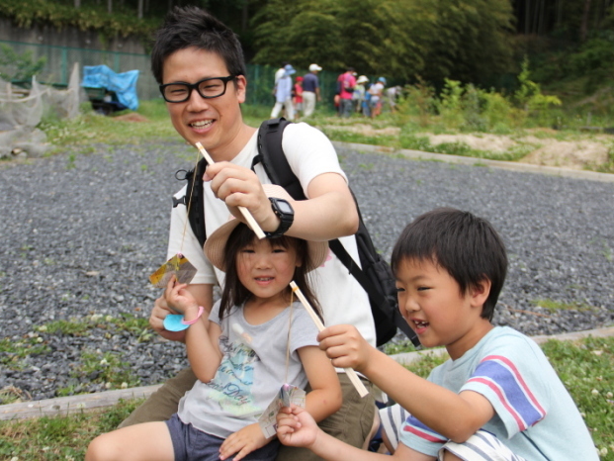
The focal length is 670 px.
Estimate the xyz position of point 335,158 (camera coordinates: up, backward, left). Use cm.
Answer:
(24, -226, -10)

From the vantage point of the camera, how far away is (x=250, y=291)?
2.35m

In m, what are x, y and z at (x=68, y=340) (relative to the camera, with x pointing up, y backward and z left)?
(-0.63, -3.85, 1.37)

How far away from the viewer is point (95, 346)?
12.6 ft

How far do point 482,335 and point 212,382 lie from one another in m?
0.92

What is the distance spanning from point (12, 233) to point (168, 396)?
14.4 ft

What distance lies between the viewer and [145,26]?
35600 millimetres

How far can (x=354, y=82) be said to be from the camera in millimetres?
23261

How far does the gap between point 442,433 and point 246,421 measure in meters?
0.71

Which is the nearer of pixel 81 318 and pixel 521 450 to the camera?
pixel 521 450

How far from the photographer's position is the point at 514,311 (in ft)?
16.0

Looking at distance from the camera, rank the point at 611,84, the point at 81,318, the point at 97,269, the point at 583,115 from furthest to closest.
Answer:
the point at 611,84 > the point at 583,115 > the point at 97,269 > the point at 81,318

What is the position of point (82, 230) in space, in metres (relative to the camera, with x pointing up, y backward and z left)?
(0.00, -6.60, 2.21)

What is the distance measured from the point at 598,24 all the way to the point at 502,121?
34.5 m

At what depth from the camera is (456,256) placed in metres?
2.00

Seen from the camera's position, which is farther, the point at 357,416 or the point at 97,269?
the point at 97,269

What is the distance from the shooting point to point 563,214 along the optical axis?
869cm

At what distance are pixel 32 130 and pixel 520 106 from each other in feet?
50.0

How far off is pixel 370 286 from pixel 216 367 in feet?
2.03

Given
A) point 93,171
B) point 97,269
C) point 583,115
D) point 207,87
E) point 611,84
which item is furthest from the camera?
point 611,84

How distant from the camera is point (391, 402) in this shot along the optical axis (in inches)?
115

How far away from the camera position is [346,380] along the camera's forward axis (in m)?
2.41
